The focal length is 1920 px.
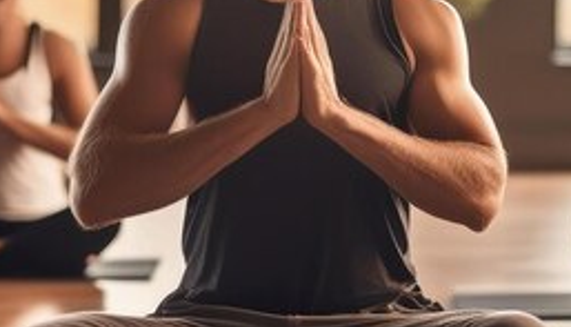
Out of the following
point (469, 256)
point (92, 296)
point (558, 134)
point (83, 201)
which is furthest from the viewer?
point (558, 134)

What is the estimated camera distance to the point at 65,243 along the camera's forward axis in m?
5.05

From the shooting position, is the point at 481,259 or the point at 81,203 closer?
the point at 81,203

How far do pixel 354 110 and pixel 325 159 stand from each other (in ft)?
0.56

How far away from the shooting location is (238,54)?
2.84 m

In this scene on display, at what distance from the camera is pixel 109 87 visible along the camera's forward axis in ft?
9.38

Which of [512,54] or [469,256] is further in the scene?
[512,54]

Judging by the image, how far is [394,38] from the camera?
286 cm

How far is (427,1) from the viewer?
2.89 meters

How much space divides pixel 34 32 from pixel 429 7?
93.9 inches

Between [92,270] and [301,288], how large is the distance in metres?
2.48

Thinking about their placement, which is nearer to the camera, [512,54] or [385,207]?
[385,207]

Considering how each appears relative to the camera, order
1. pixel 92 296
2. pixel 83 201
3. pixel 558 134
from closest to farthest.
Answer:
pixel 83 201 < pixel 92 296 < pixel 558 134

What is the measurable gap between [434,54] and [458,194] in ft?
0.81

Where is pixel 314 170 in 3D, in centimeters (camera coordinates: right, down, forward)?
(4, 1, 283)

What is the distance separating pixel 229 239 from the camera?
9.34 feet

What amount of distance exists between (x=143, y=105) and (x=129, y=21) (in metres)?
0.14

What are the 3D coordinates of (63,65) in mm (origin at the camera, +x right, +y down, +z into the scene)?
(-582, -256, 5048)

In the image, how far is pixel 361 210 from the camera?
9.30 feet

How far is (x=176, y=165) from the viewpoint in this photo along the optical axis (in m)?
2.70

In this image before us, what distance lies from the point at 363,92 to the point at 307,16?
0.20m

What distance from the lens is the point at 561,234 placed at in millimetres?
6265

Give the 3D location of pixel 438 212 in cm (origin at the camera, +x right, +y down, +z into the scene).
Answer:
(22, 7, 274)
